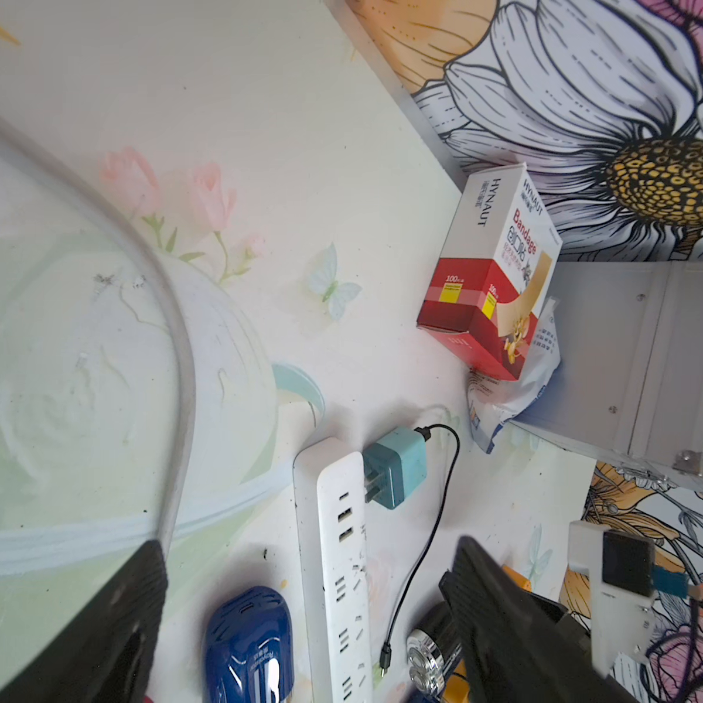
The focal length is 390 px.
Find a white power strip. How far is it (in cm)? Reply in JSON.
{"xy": [327, 467], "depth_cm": 24.2}
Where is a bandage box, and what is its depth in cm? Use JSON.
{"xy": [483, 303], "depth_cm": 28.9}
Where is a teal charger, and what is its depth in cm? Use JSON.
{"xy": [393, 455], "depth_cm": 28.4}
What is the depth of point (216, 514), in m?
0.225
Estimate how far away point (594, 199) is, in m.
0.323
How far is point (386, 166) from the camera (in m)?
0.269
